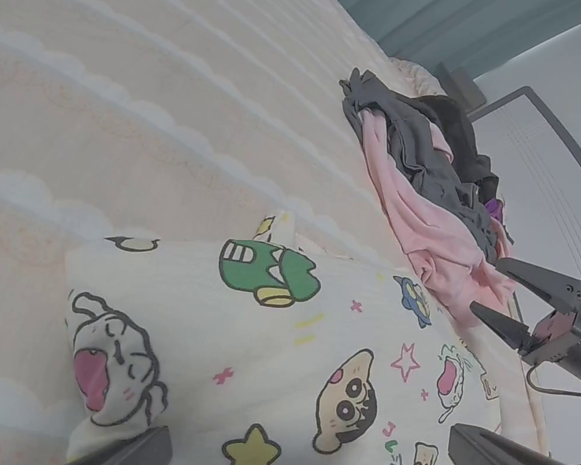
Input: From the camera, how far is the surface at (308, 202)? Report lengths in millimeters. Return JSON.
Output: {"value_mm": 235}
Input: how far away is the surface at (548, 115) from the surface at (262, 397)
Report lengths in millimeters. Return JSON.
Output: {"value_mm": 1487}
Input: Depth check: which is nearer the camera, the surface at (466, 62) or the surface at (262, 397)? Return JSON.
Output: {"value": "surface at (262, 397)"}
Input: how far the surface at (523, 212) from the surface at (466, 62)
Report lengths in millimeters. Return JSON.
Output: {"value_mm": 1012}
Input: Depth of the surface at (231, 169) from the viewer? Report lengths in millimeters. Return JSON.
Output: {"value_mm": 191}
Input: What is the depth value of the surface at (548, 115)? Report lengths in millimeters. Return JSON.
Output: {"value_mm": 986}
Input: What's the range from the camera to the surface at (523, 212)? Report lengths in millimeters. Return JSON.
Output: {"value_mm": 910}
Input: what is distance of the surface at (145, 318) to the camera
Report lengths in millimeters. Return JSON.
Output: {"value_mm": 93}
